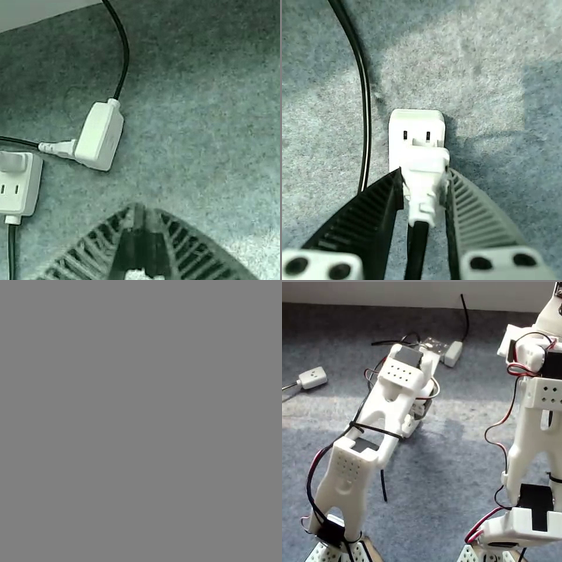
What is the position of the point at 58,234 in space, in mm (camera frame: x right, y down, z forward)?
(-63, 74, 336)

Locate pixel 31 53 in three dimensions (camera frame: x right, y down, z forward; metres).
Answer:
(-0.103, -0.082, 0.413)

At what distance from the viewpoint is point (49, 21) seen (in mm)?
422

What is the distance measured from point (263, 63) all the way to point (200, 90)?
5.8 cm

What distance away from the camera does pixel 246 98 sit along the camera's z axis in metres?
0.342

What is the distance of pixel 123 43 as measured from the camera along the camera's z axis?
38.1 cm

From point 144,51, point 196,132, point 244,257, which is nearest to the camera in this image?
point 244,257

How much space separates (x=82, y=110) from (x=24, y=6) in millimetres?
118

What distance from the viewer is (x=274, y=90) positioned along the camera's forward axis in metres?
0.338

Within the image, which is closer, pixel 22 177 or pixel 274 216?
pixel 274 216

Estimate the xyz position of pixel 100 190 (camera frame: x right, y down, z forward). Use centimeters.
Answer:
(-3.1, 4.0, 34.1)

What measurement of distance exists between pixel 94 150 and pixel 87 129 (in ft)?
0.055

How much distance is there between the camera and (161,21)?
0.390 metres

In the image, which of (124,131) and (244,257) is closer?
(244,257)

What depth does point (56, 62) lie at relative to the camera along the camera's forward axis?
1.320 feet

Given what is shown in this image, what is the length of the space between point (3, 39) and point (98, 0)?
10.2 centimetres

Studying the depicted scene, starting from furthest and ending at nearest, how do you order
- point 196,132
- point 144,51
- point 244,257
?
point 144,51 > point 196,132 > point 244,257

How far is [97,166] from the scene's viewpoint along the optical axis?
13.21 inches

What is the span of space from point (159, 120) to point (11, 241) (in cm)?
15.0

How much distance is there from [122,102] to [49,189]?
0.095 m

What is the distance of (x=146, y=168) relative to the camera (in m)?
0.339

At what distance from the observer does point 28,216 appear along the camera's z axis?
34.9 centimetres

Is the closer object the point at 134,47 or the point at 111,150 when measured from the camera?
the point at 111,150
